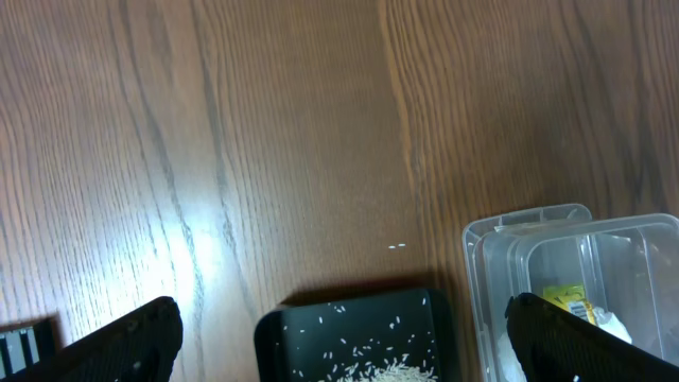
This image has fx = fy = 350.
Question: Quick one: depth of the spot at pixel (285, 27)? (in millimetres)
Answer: roughly 362mm

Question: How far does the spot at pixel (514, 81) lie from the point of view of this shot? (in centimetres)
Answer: roughly 37.3cm

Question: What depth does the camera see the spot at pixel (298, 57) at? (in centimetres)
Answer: roughly 36.2cm

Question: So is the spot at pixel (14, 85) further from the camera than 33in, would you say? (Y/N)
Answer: N

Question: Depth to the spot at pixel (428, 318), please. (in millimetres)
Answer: roughly 365mm

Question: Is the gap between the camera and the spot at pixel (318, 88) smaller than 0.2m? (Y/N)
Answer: N

